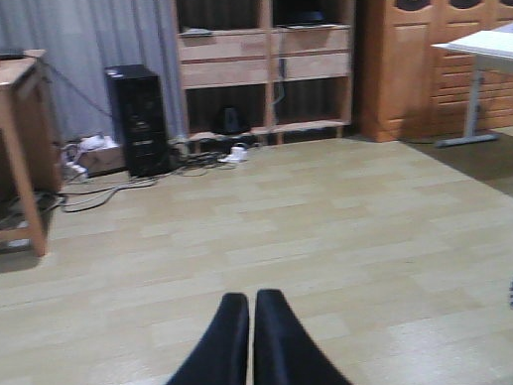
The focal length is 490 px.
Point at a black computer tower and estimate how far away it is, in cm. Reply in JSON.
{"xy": [134, 84], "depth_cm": 270.3}
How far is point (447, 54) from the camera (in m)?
3.294
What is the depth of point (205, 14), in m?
3.318
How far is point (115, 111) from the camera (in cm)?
288.8
